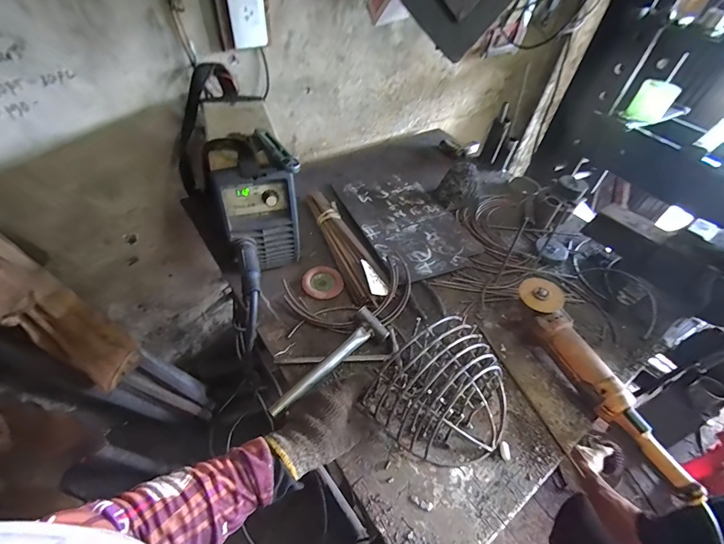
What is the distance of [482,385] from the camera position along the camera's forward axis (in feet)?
1.914

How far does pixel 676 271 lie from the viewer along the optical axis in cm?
70.0

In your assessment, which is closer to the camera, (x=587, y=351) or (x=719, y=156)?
(x=587, y=351)

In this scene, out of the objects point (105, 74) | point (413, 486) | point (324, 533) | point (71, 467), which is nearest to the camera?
point (413, 486)

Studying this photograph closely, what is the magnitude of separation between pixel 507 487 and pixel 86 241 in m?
1.015

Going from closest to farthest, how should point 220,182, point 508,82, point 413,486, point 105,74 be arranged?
point 413,486, point 220,182, point 105,74, point 508,82

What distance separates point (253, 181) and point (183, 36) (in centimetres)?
37.3

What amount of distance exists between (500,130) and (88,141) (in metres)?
1.036

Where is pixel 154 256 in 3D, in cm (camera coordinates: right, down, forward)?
(-58.8, -4.4, 97.0)

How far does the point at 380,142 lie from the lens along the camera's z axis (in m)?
1.173

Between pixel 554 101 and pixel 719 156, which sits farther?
pixel 554 101

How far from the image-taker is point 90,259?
0.862 m

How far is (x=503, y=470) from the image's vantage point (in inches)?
19.95

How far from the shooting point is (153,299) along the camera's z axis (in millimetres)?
1046

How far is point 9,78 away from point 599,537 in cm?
151.2

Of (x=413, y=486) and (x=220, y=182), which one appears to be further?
(x=220, y=182)

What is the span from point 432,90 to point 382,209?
56.1 centimetres

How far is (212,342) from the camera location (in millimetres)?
1314

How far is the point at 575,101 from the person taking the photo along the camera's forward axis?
1415 millimetres

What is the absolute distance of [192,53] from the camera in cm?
70.6

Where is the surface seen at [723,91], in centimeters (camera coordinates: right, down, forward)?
(157.5, -78.4, 149.5)

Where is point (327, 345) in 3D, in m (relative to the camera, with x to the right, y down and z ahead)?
(-0.064, 0.133, 0.626)

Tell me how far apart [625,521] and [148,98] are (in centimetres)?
140.7
